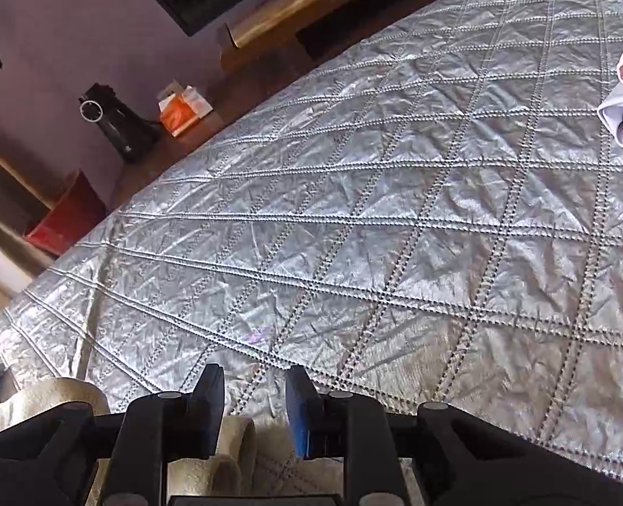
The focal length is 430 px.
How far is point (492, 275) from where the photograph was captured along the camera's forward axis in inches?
8.02

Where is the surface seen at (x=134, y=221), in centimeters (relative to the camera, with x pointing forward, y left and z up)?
(49.0, 21.2, 4.0)

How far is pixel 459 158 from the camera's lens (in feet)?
0.884

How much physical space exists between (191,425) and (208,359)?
0.188m

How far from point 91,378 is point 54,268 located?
0.326 meters

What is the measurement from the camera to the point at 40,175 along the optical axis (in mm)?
1333

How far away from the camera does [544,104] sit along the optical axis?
256 millimetres

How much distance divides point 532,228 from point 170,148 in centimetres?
101.4

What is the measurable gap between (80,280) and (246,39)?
2.107 feet

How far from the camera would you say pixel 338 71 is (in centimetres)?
44.9

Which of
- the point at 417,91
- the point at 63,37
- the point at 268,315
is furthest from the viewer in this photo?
the point at 63,37

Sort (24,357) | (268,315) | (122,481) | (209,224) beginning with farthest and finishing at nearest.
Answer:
1. (24,357)
2. (209,224)
3. (268,315)
4. (122,481)

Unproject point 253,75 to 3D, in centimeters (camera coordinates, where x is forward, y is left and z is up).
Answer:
(107.9, 14.3, 47.7)

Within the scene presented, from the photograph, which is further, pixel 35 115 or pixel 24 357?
pixel 35 115

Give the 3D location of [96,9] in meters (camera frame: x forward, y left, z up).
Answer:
(1.059, 0.633, 0.769)

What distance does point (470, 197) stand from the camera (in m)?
0.242

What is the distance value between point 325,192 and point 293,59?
71.1cm

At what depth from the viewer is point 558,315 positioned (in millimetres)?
170

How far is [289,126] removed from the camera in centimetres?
42.9

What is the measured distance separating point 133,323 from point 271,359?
16.8cm

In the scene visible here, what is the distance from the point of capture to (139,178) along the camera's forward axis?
105.3 centimetres

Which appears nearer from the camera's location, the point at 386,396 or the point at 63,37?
the point at 386,396

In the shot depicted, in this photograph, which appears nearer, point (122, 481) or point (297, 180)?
point (122, 481)
